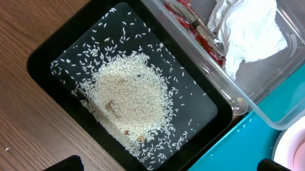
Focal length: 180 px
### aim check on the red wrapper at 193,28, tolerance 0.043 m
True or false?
False

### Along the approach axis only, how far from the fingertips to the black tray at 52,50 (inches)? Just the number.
8.3

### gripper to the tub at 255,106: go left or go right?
right

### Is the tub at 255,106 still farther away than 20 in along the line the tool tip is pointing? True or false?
False

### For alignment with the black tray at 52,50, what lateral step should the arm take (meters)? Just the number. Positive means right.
-0.182

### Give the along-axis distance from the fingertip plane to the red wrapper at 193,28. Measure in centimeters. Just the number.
22.6

